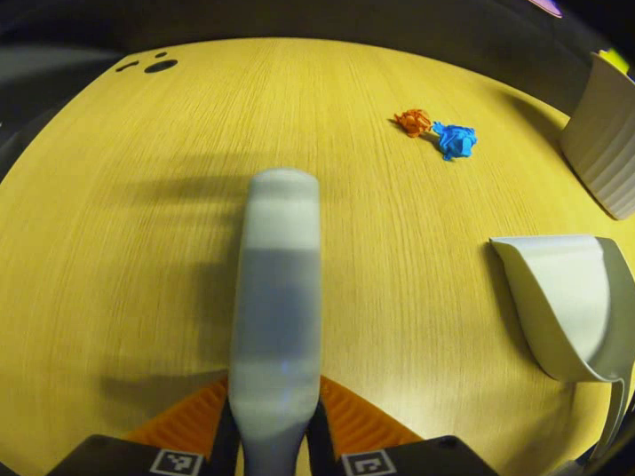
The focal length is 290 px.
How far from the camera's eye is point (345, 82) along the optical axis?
0.31m

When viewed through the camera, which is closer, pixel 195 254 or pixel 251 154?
pixel 195 254

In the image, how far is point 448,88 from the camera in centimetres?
35.0

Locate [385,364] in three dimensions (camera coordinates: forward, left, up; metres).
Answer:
(0.154, -0.045, -0.085)

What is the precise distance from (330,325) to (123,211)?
186 millimetres

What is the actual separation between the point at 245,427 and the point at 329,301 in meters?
0.10

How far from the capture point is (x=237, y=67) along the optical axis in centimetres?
31.6

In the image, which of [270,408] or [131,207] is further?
[131,207]

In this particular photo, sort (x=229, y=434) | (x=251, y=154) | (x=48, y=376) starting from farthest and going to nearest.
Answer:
1. (x=251, y=154)
2. (x=48, y=376)
3. (x=229, y=434)

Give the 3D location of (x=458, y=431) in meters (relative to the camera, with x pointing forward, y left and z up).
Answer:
(0.131, -0.104, -0.140)

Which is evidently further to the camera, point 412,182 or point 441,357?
point 412,182

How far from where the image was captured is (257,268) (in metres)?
0.12

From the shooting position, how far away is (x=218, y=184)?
0.21m

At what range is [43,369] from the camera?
0.11m

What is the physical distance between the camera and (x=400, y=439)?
0.08 metres

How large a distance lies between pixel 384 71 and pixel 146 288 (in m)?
0.43

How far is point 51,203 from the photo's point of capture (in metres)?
0.18

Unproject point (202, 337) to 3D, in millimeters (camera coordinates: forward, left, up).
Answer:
(150, 67, -68)

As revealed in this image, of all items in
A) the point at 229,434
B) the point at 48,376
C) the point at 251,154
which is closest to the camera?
the point at 229,434

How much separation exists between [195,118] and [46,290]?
0.769 ft

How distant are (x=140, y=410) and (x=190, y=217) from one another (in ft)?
0.52

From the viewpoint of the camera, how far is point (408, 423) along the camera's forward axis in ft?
0.45

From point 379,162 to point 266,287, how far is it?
0.17 metres
